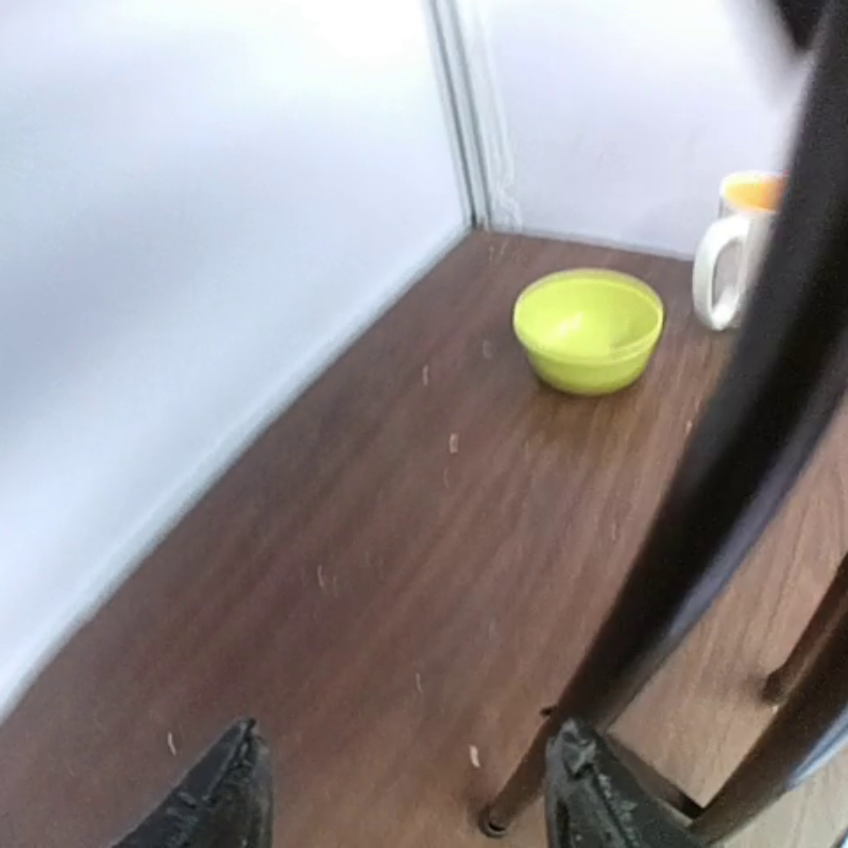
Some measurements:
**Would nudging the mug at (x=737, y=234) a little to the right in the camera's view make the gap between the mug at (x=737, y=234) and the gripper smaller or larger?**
Larger

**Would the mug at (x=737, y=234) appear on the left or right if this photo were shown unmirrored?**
Right

